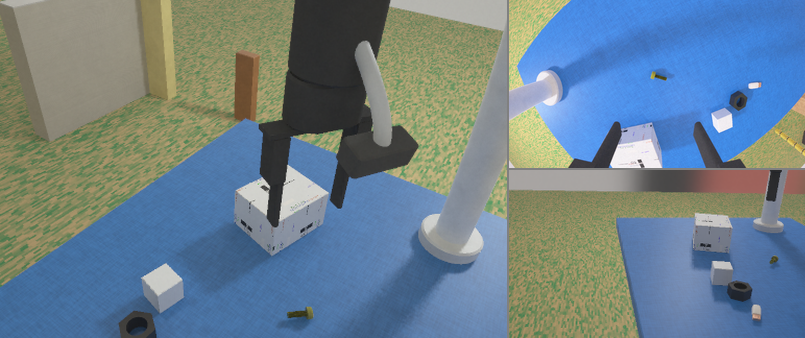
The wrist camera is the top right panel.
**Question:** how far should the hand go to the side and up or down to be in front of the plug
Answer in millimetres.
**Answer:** right: 241, then up: 9

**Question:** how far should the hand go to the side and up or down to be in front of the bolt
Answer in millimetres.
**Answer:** right: 1, then up: 29

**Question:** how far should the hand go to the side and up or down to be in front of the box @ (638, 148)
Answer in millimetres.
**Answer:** left: 37, then down: 98

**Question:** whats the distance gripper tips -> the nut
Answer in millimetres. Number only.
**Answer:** 251

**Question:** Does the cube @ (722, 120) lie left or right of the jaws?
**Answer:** right

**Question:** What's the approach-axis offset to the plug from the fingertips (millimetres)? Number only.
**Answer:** 146

